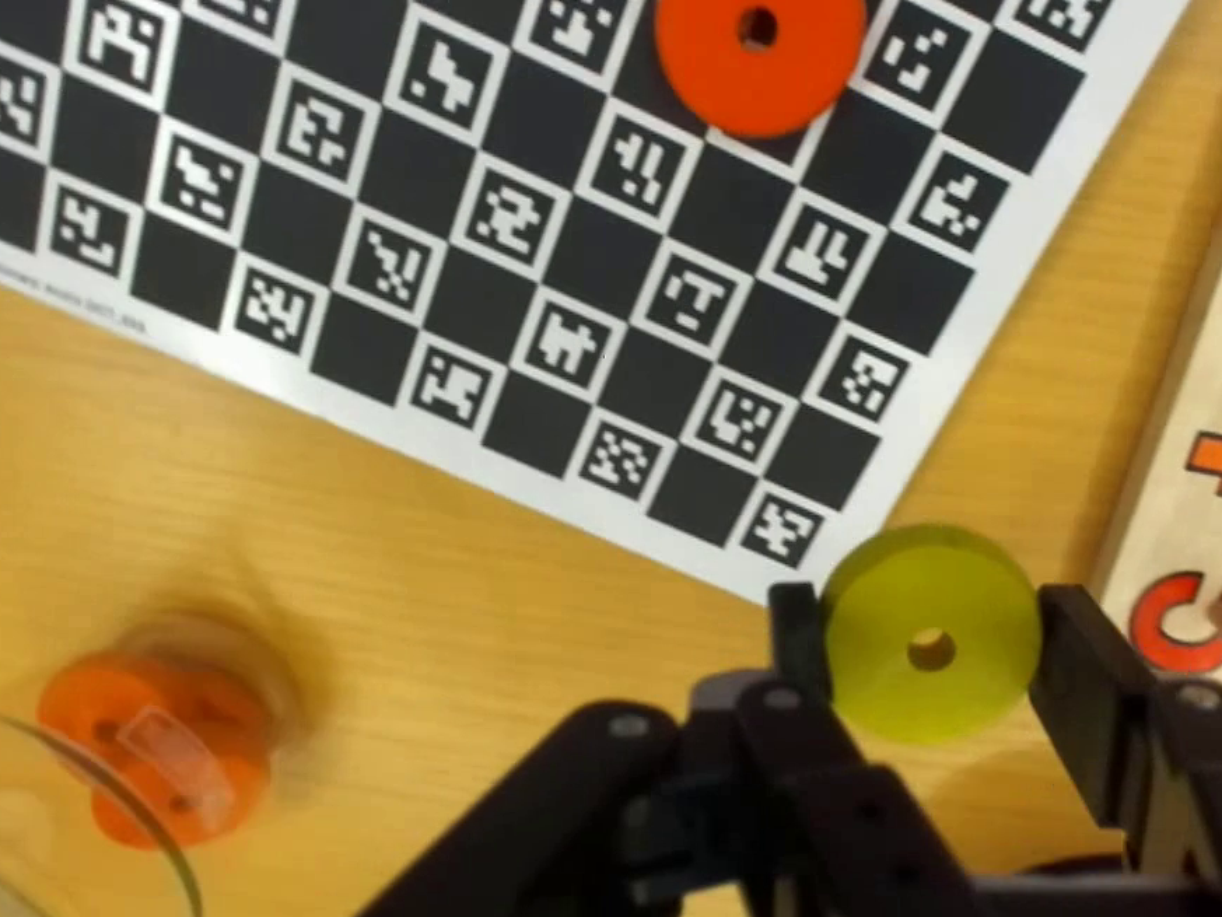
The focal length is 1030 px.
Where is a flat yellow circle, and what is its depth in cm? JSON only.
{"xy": [930, 594], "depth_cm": 15.9}
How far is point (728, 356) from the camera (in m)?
0.218
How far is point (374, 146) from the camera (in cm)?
20.4
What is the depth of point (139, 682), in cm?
23.8
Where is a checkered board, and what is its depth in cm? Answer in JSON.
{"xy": [490, 254], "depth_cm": 21.2}
